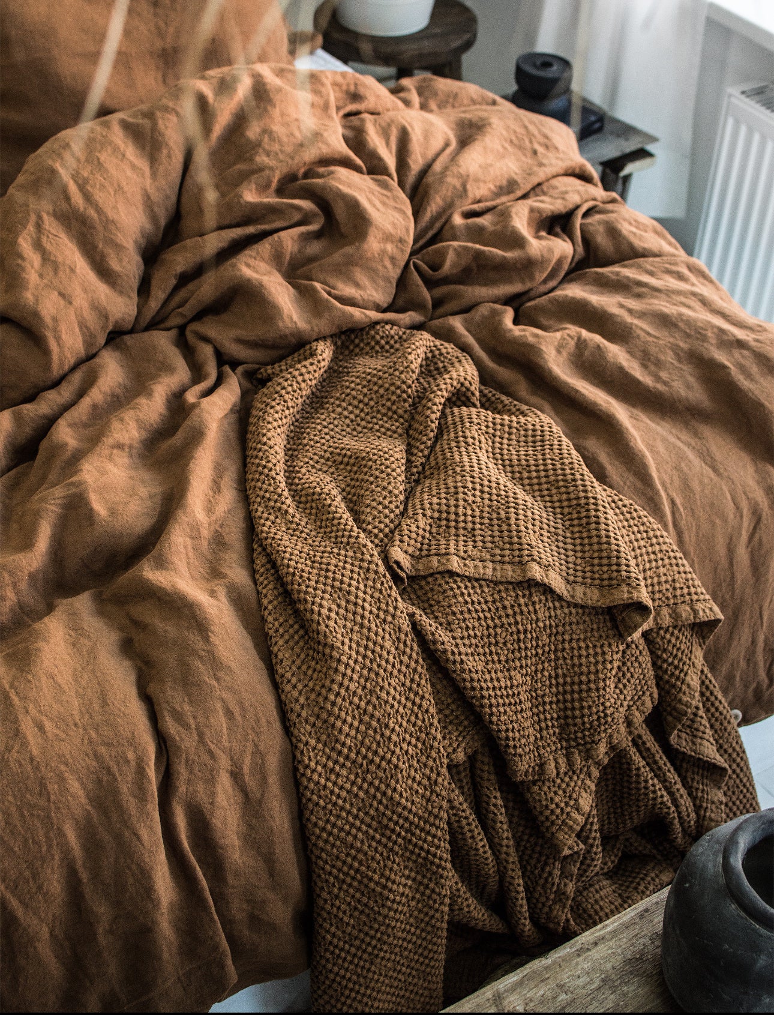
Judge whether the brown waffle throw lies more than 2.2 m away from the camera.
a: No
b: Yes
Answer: a: No
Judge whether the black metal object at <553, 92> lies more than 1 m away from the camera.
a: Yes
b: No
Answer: a: Yes
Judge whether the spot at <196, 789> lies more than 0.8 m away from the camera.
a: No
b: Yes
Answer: b: Yes
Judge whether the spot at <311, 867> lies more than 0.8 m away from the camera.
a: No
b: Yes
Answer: b: Yes
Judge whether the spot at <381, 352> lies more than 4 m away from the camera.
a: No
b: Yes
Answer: a: No
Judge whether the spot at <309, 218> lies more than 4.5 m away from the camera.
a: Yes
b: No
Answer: b: No
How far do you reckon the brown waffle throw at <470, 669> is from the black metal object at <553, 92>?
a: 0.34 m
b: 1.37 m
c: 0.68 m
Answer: b: 1.37 m
